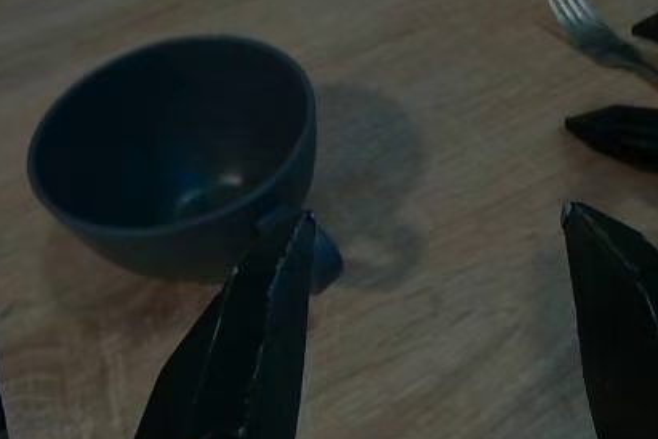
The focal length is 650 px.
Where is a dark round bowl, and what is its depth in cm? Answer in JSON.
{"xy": [165, 154], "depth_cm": 26.1}
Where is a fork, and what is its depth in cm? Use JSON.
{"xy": [581, 26], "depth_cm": 34.4}
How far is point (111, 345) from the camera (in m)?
0.235
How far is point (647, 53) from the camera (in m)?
0.327
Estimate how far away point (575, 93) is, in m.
0.309
